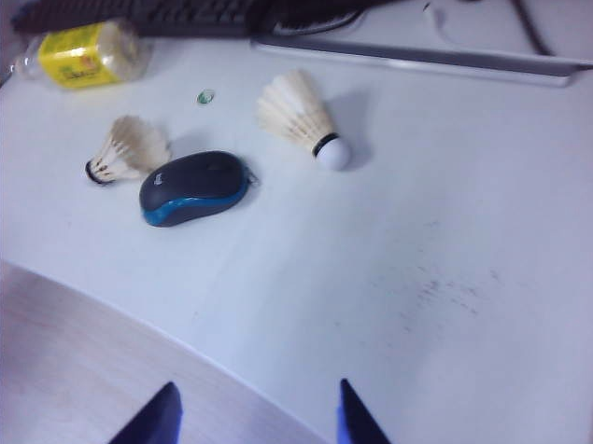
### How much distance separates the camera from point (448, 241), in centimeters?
Close to 29.5 centimeters.

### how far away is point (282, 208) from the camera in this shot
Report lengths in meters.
Roughly 0.352 meters from the viewpoint.

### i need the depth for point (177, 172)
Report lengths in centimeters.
Point (177, 172) sits about 35.7 centimeters away.

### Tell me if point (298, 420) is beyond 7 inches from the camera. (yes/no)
Yes.

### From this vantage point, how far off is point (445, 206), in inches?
Depth: 12.1 inches.

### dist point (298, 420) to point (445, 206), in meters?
Around 0.177 meters, point to point.

